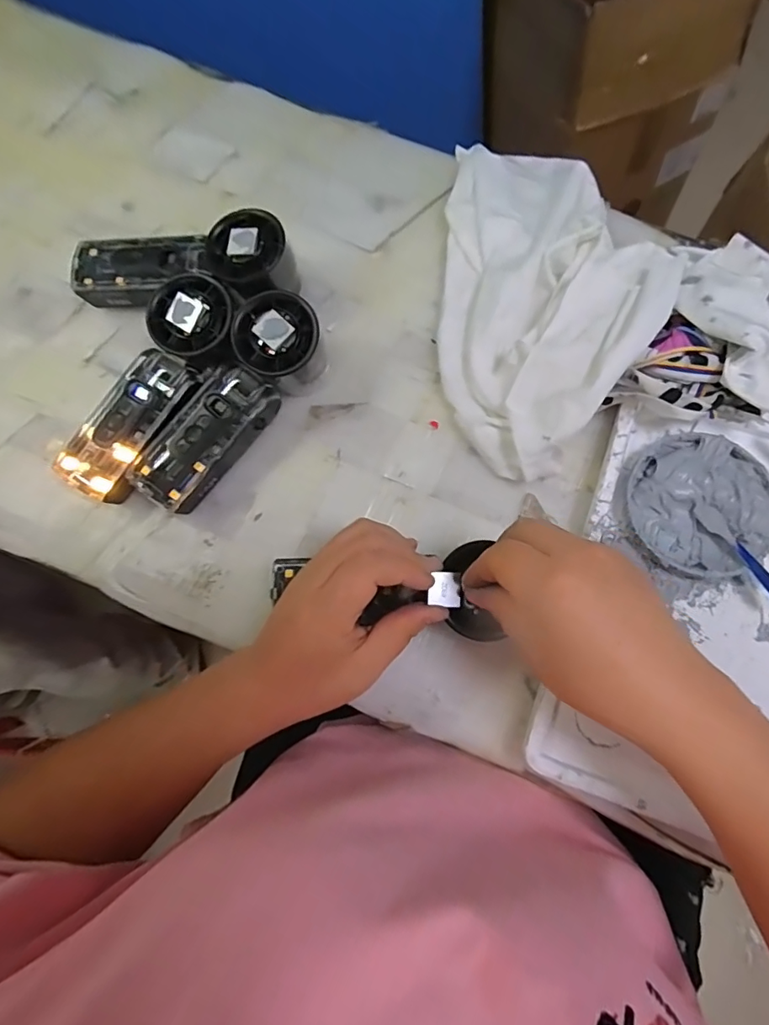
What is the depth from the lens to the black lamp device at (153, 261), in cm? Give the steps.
Edges: (70, 279), (292, 253)
Actual size parallel to the image plane ≈ 16.9 cm
Size in the image = sqrt((292 - 70)^2 + (279 - 253)^2) = 224 px
Focal length ≈ 500 px
Depth = focal length * actual size / size in the image = 500 * 16.9 / 224 = 37.7 cm
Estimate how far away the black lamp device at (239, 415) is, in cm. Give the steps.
Edges: (309, 303), (139, 490)
Actual size parallel to the image plane ≈ 17.6 cm
Size in the image = sqrt((309 - 139)^2 + (490 - 303)^2) = 253 px
Depth = focal length * actual size / size in the image = 500 * 17.6 / 253 = 34.8 cm
